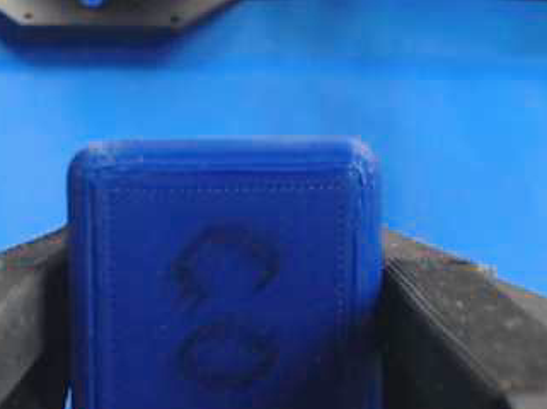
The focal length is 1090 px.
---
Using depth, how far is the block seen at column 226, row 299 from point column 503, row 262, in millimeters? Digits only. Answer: 397
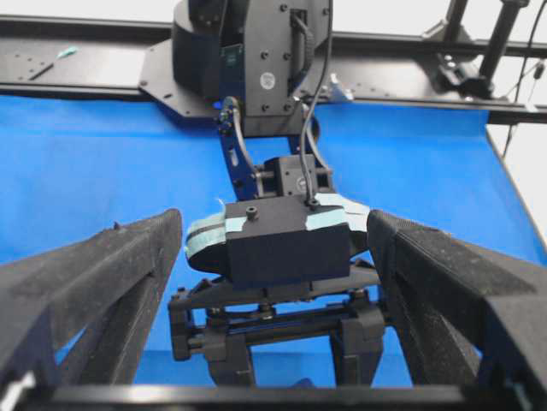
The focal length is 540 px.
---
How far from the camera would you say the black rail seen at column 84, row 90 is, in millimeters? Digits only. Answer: 619
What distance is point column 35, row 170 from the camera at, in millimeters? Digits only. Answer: 545
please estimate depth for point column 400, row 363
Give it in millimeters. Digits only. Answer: 421
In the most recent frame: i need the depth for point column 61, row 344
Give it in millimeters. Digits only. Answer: 92
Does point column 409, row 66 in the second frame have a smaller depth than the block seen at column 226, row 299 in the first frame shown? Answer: no
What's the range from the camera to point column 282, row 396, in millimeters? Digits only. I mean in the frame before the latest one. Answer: 136
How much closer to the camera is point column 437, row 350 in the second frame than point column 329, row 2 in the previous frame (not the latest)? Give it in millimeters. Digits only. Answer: 483
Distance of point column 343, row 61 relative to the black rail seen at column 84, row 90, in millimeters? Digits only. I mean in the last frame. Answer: 341
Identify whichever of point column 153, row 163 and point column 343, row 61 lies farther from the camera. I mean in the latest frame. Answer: point column 343, row 61
